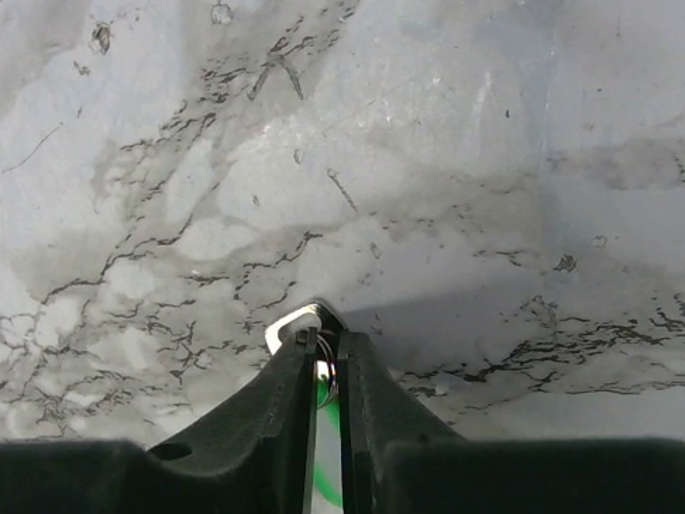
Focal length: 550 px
distance camera the point at (668, 149)
Measure in cm. Answer in a sentence. Answer: It's roughly 11 centimeters from the lens.
the point at (556, 324) vs the point at (95, 4), which is further away
Answer in a sentence. Answer: It's the point at (95, 4).
The point at (626, 9) or the point at (165, 138): which one is nearer the camera? Tell me briefly. Answer: Should be the point at (626, 9).
What depth does the camera see the point at (663, 58) at (cm)? Tell me briefly. Answer: 10 centimeters from the camera.
For this image, determine the depth of the point at (97, 303). Measure in cm. Tell me briefly. Answer: 19 centimeters.
What distance separates the point at (626, 9) from the point at (97, 303) (cm)? Tell me briefly. Answer: Roughly 18 centimeters.
How far is the point at (95, 4) from the point at (165, 138) (cm)? Tell me briefly. Answer: Close to 4 centimeters.
